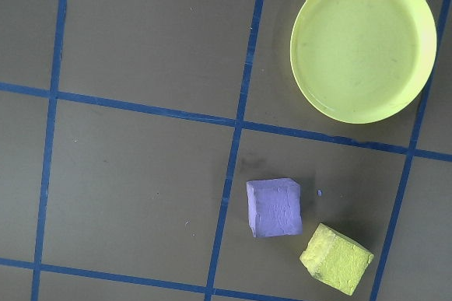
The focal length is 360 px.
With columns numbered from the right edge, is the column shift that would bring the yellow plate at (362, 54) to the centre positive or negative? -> positive
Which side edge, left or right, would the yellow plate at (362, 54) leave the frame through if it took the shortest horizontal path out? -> right
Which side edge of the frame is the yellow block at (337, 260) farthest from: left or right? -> left
